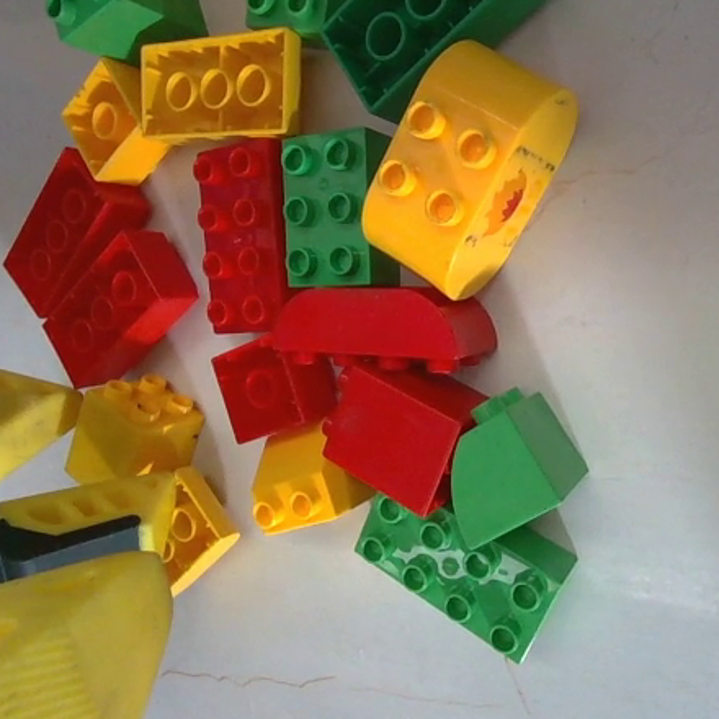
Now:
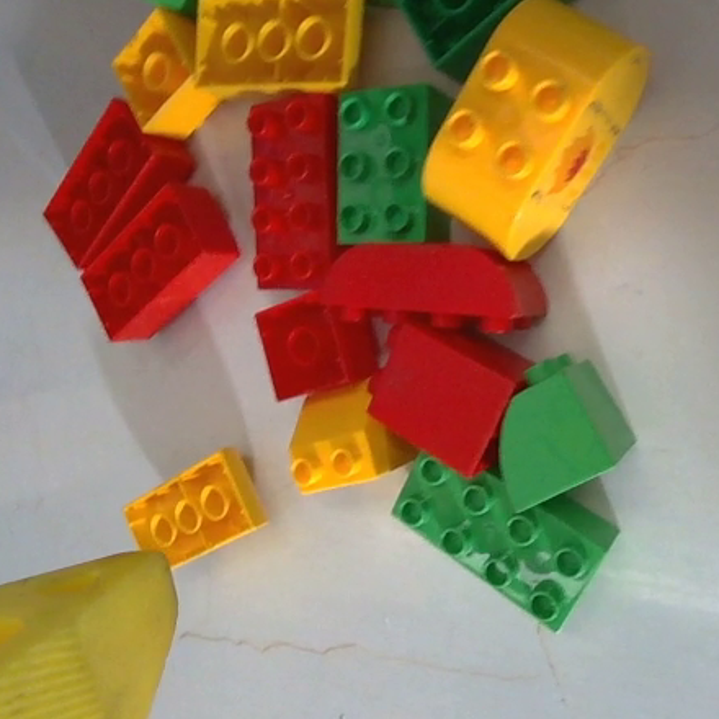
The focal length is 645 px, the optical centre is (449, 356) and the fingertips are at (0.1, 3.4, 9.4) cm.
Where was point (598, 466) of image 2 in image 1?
[547, 502]
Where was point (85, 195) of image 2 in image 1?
[43, 244]
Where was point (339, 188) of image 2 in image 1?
[286, 233]
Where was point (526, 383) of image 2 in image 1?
[474, 422]
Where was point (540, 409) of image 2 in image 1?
[487, 448]
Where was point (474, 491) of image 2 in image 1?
[431, 527]
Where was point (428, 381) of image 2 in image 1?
[379, 423]
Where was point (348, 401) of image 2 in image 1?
[306, 442]
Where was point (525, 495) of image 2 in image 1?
[478, 533]
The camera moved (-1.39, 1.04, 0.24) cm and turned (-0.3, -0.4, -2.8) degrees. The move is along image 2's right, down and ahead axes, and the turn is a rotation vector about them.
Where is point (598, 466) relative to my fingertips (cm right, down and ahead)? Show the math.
Match in image 1: (547, 502)
Lens distortion: small
With the camera's turn undone = (547, 502) rotated by (0.3, 0.4, 2.8) degrees = (544, 503)
Shift in x = 544 - 598 = -54 px
Pixels from centre = 544 - 449 = 95 px
Depth = (focal length * move right - pixels from centre * move ahead) / shift = (645 * (-1.39) - 95 * 0.24) / (-54) = (-896.55 - 22.8) / (-54) = -919.35 / (-54) = 17.0 cm
Right of the camera = (x - centre x) * depth / focal length = (598 - 449) * 17.0 / 645 = 3.9 cm
Down from the camera = (y - centre y) * depth / focal length = (466 - 356) * 17.0 / 645 = 2.9 cm
Offset = (right, down, depth) - fingertips = (3.9, 2.9, 17.0) - (0.1, 3.4, 9.4) = (3.8, -0.5, 7.6) cm
Between the fingers? no
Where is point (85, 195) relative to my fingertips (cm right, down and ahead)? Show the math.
Match in image 1: (43, 244)
Lens distortion: small
With the camera's turn undone = (43, 244) rotated by (0.3, 0.4, 2.8) degrees = (55, 221)
Shift in x = 55 - 85 = -30 px
Pixels from centre = 55 - 449 = -394 px
Depth = (focal length * move right - pixels from centre * move ahead) / shift = (645 * (-1.39) - (-394) * 0.24) / (-30) = (-896.55 - (-94.56)) / (-30) = -801.99 / (-30) = 26.7 cm
Right of the camera ≈ -15.2 cm
Down from the camera ≈ -6.8 cm
Offset = (right, down, depth) - fingertips = (-15.2, -6.8, 26.7) - (0.1, 3.4, 9.4) = (-15.3, -10.2, 17.3) cm
Between the fingers? no
